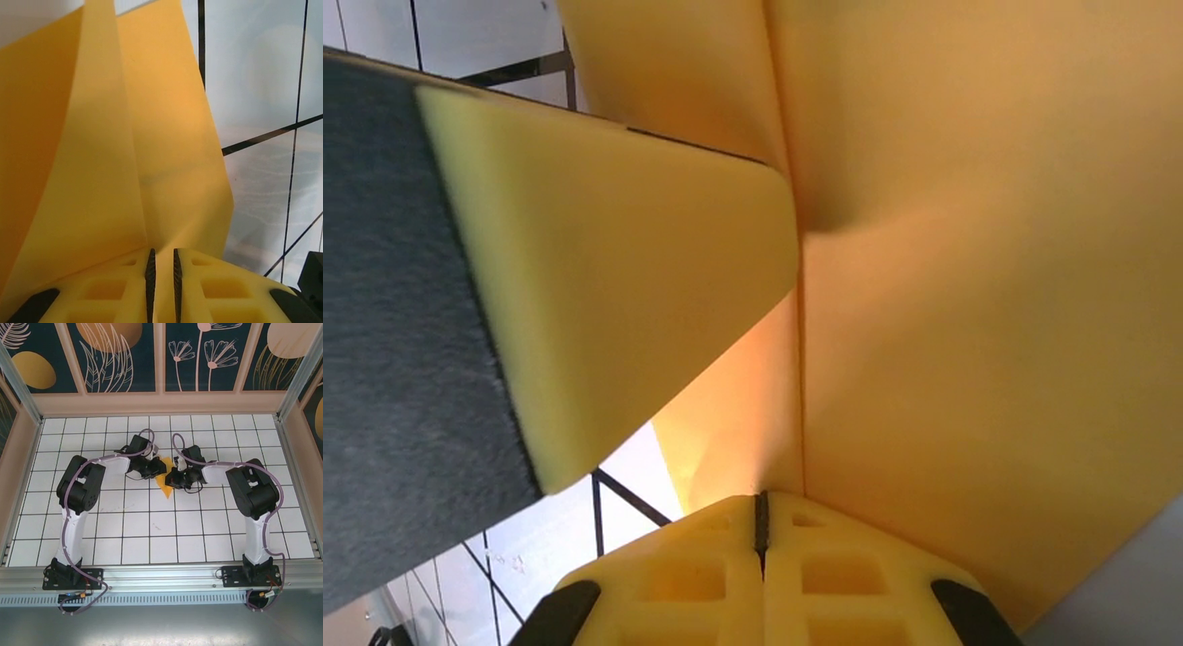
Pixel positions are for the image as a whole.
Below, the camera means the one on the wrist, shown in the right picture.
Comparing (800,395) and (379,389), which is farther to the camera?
(800,395)

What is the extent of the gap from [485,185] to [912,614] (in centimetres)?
5.8

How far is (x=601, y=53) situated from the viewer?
0.306 ft

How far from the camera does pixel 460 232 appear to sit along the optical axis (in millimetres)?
40

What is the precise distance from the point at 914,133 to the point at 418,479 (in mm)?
63

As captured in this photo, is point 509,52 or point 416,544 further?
point 509,52

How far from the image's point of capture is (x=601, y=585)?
0.208 feet

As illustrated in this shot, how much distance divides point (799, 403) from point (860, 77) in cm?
4.8

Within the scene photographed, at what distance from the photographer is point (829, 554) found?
0.227ft

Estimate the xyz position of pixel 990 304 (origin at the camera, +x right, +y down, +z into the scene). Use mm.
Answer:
(28, -3, 62)

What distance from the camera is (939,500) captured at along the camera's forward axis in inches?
2.81

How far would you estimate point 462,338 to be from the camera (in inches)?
1.67

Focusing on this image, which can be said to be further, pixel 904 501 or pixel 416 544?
pixel 904 501

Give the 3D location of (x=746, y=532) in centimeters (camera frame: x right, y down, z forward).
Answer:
(-0.1, 2.9, 7.6)

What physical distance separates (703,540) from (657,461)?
4.7cm

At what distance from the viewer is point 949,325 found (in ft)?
0.21

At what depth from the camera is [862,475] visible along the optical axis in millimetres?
79

